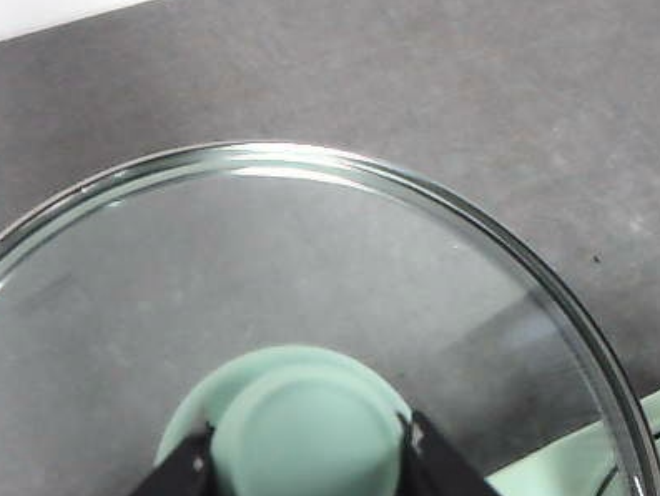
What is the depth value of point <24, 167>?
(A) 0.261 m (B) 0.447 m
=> (B) 0.447 m
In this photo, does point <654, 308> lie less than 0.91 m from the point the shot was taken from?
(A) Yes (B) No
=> (A) Yes
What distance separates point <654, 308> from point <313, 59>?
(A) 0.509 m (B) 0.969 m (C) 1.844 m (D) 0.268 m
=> (D) 0.268 m
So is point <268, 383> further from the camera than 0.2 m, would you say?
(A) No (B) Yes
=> (A) No
